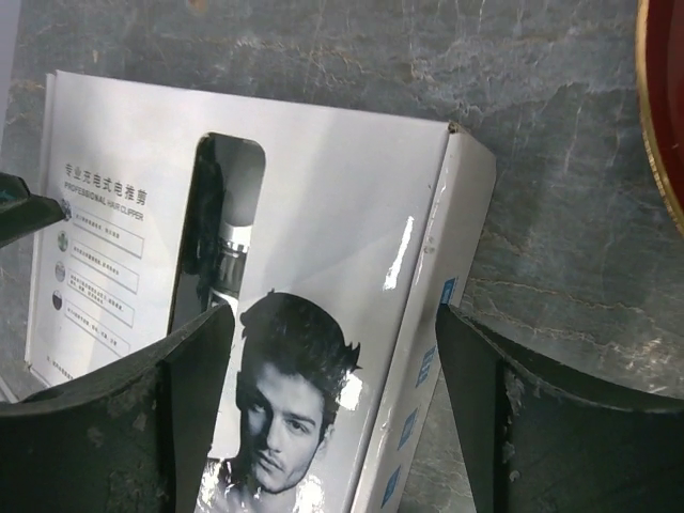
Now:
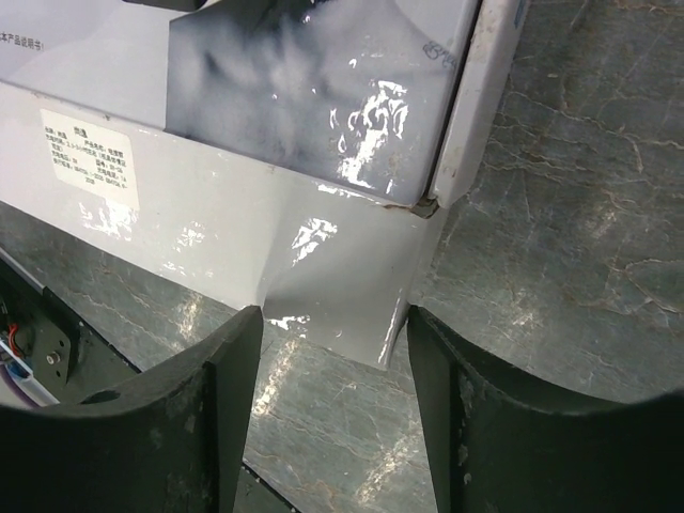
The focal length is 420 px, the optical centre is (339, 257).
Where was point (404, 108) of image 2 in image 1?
out of view
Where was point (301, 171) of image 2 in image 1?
out of view
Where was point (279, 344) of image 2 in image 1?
out of view
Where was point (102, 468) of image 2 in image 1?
on the gripper
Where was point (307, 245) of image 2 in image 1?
out of view
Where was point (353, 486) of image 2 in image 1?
out of view
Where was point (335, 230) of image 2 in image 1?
out of view
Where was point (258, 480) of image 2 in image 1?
out of view
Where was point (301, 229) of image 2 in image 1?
out of view
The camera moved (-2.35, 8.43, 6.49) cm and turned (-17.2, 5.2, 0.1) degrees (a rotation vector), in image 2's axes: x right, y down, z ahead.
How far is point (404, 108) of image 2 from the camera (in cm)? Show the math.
Same point in image 1: out of view, so can't triangulate
Depth by eye ~ 10.6 cm
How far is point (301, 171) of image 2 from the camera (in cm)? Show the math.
Same point in image 1: out of view, so can't triangulate
Depth by eye ~ 12.4 cm
